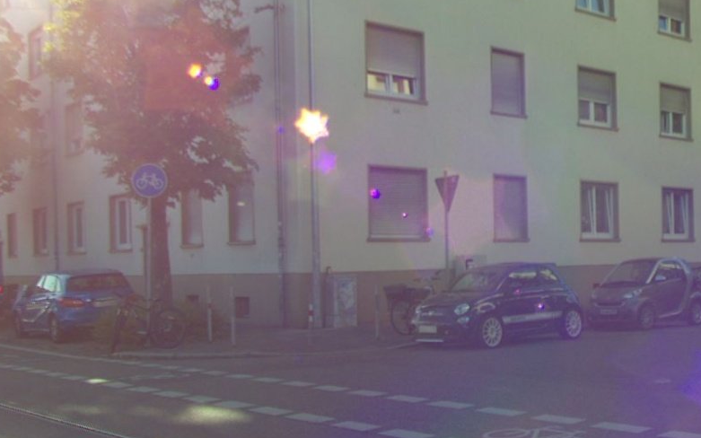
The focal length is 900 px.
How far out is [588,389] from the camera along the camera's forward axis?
32.3ft

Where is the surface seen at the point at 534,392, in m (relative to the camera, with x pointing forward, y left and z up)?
(9.80, -2.06, -1.90)

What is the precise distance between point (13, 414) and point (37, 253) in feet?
84.5

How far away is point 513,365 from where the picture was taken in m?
12.6

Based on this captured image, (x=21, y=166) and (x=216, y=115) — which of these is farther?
(x=21, y=166)

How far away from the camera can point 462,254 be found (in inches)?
860

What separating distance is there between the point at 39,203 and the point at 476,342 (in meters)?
23.3

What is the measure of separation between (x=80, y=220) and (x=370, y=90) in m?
14.4

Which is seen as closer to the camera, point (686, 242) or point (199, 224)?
point (199, 224)

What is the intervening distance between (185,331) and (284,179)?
3949 millimetres

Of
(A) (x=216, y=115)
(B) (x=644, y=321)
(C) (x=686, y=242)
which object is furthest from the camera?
(C) (x=686, y=242)

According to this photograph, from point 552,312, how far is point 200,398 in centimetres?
784

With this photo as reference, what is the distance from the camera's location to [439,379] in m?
11.4

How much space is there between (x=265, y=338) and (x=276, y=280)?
6.39 feet

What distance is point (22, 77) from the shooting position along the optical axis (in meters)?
35.5

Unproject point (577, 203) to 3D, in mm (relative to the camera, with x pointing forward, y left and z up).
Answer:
(24400, -6339, 431)

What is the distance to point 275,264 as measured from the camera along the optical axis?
19979mm

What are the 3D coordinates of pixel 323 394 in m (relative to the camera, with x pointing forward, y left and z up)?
(10.20, 0.28, -1.94)

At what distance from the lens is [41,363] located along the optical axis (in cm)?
1655

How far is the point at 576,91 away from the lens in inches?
972

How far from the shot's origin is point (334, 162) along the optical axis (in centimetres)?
1977

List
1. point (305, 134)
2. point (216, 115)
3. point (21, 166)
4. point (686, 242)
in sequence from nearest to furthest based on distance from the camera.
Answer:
point (216, 115) → point (305, 134) → point (686, 242) → point (21, 166)
